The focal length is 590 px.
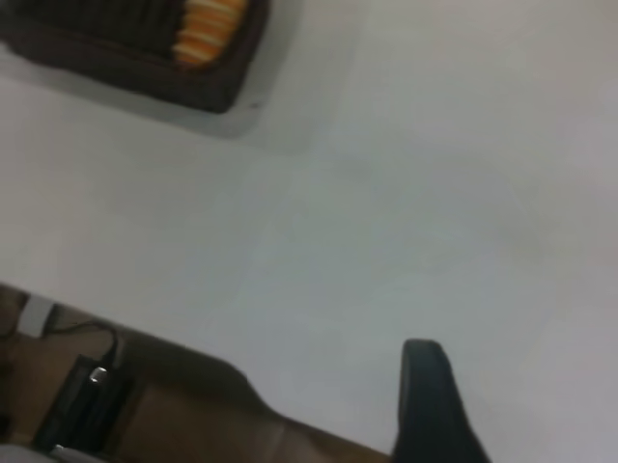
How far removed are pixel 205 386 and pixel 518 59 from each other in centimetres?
103.3

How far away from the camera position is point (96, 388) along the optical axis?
1327mm

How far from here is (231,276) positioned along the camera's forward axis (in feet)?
1.70

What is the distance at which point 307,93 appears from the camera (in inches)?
22.82

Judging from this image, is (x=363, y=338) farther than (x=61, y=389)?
No

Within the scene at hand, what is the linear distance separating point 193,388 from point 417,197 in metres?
0.98

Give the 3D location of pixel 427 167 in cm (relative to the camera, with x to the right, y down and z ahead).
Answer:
(11.4, -6.4, 54.4)

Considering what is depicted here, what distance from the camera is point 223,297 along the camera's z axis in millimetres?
511

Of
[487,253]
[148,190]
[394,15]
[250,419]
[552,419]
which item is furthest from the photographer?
[250,419]

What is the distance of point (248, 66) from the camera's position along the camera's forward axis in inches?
22.56

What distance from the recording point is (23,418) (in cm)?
136.6

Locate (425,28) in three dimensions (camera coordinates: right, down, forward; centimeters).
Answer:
(12.3, -21.1, 59.7)

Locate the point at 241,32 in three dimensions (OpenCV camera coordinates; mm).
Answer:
(-52, -174, 501)

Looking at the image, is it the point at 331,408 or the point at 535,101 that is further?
the point at 535,101

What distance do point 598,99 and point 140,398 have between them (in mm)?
1153

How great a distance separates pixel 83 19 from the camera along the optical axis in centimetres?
59.5

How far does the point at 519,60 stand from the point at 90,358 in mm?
1147

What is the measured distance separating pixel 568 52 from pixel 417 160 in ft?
0.62

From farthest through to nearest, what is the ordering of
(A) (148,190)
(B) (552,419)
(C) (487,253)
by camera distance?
(A) (148,190)
(C) (487,253)
(B) (552,419)

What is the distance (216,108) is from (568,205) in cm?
33.3

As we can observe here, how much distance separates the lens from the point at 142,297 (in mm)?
516

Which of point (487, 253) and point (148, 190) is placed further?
point (148, 190)

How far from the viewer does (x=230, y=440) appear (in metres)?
1.31
